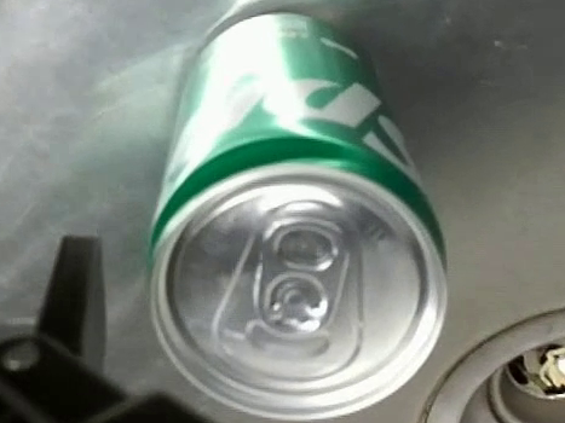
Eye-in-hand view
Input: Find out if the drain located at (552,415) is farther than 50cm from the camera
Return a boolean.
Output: False
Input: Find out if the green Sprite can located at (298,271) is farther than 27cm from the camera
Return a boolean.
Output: False
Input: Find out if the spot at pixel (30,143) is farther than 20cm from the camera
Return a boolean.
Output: True
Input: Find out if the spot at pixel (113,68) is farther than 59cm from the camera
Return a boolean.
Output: False
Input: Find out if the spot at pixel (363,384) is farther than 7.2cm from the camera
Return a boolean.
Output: True
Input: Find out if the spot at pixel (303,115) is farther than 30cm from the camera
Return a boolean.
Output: False
